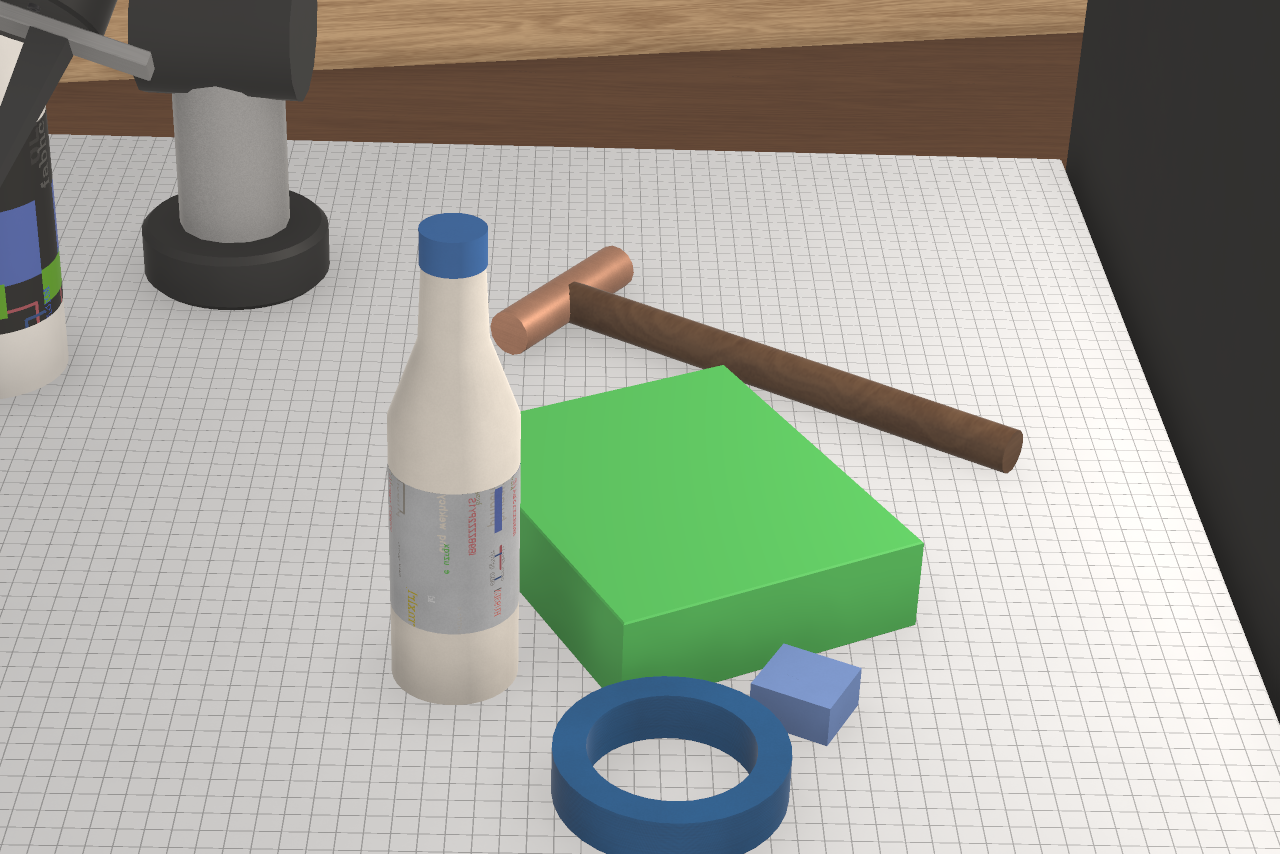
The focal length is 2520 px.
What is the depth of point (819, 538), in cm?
121.6
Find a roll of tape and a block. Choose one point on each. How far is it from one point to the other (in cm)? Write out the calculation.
Roll of tape: at (674, 718), depth ≈ 115.0 cm
Block: at (808, 692), depth ≈ 115.4 cm
Offset across the image ≈ 6.2 cm
Depth offset = 115.4 - 115.0 = 0.4 cm
Total distance = √(offset across the image² + depth offset²) = √(6.2² + 0.4²) = 6.2 cm
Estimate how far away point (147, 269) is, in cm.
152.2
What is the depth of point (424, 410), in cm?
110.2
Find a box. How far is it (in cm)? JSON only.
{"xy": [700, 534], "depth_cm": 121.5}
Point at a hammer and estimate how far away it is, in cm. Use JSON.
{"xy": [746, 358], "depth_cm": 143.0}
